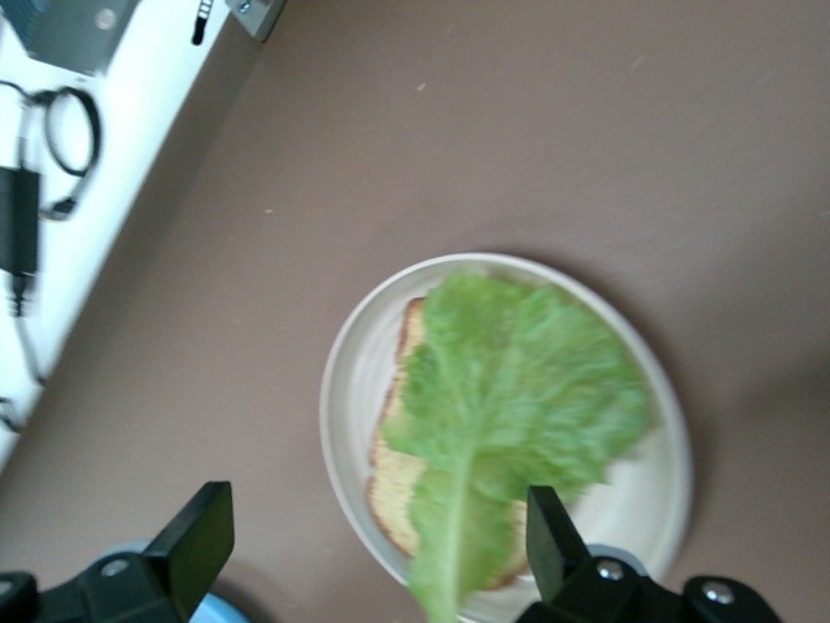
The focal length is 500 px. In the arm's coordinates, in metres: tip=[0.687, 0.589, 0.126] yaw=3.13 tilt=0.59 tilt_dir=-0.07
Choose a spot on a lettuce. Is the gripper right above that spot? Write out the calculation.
Lettuce: at (525, 395)
Spot straight below the gripper: (491, 429)
Offset right in the image ≈ 0.014 m
Offset up in the image ≈ 0.016 m
Image right, in the arm's axes = (cos(yaw), sin(yaw)) = (cos(3.13), sin(3.13)) = (-1.000, 0.012)
Image up, in the arm's axes = (-sin(yaw), cos(yaw)) = (-0.012, -1.000)
Move = offset right × image right + offset up × image up = 0.014 × (-1.000, 0.012) + 0.016 × (-0.012, -1.000) = (-0.014, -0.016) m
Target = tip + move = (0.687, 0.589) + (-0.014, -0.016) = (0.673, 0.573) m
Length of the move = √((-0.014)² + (-0.016)²) = 0.021 m
Lined up (within 0.02 m)? 0.021 ≥ 0.02, so no
